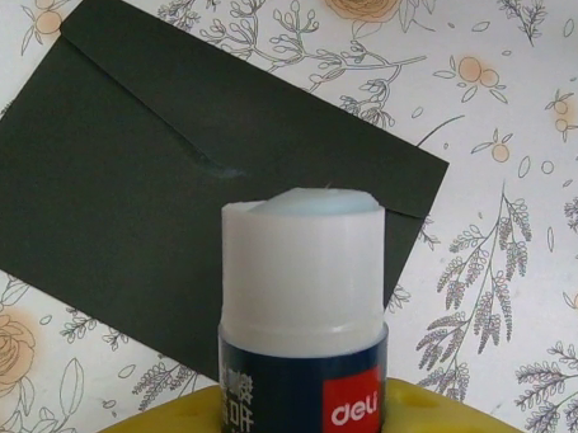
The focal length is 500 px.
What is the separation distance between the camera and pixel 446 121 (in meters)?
0.224

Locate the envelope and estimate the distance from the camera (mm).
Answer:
[97,202], 199 mm

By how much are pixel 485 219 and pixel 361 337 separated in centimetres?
16.8

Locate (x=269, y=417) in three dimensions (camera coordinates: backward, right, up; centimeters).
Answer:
(-6.4, -0.2, -2.6)

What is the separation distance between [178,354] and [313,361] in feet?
0.454

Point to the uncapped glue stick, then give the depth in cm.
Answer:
(304,304), 6.2 cm

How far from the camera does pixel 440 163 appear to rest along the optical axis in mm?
217

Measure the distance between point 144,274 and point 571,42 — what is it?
0.227m

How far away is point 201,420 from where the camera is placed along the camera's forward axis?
2.99 inches

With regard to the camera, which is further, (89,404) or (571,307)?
(571,307)

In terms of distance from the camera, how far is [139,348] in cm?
18.9

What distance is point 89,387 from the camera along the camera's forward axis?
18.3 centimetres

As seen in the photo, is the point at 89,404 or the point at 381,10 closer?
the point at 89,404

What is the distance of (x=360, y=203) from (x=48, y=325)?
6.43 inches

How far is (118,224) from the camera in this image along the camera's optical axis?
0.197 metres

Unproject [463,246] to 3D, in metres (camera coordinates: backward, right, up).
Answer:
(-0.210, 0.074, -0.013)

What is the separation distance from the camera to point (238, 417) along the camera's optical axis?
2.63 inches

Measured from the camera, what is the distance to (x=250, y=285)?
64 mm

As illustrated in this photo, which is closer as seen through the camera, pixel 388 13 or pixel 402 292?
pixel 402 292
